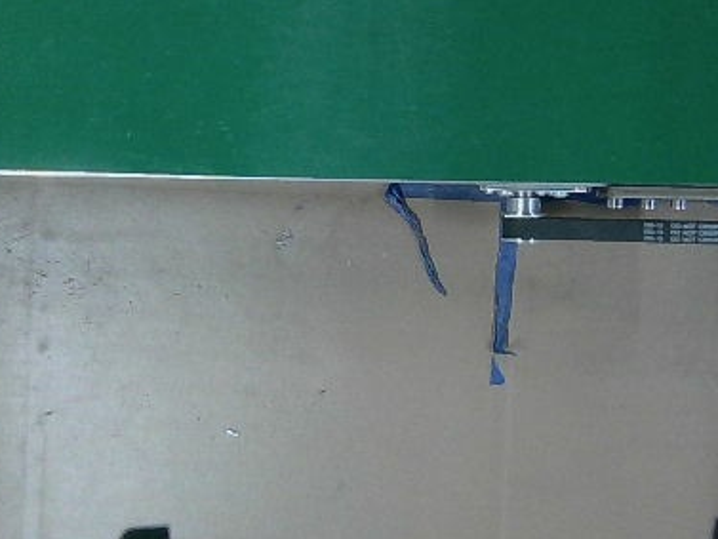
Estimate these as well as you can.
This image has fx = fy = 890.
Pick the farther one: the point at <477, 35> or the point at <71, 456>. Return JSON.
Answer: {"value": "point at <71, 456>"}
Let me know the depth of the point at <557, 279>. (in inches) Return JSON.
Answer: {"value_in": 18.3}
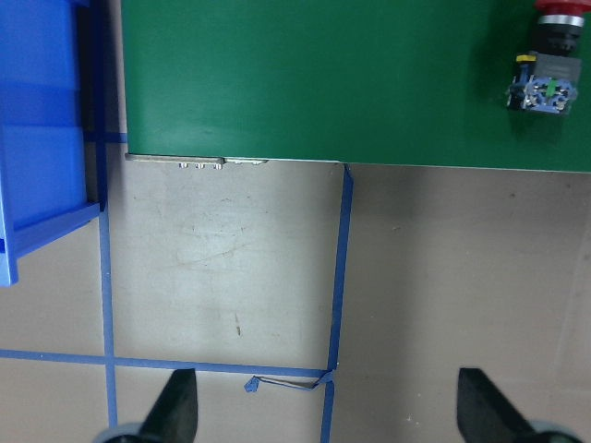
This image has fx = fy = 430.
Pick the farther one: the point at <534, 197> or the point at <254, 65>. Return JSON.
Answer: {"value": "point at <534, 197>"}
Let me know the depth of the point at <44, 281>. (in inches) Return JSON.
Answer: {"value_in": 17.4}
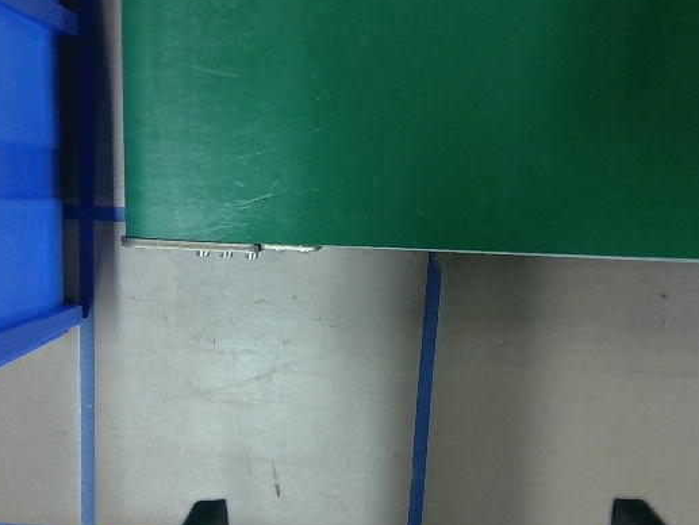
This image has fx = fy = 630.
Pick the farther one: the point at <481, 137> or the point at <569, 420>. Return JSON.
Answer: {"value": "point at <569, 420>"}
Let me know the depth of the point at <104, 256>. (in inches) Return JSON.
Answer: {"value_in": 17.3}
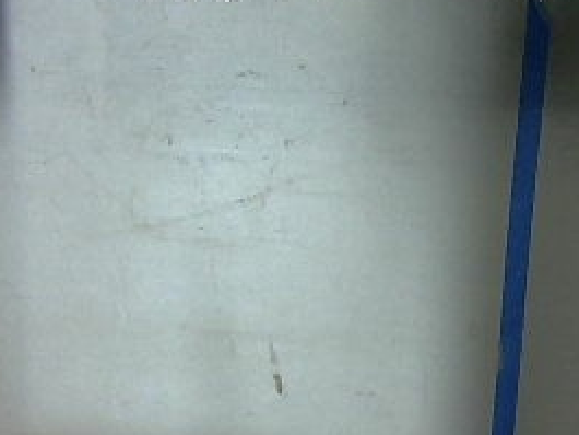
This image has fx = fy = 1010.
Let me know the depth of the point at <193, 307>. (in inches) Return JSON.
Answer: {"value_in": 18.0}
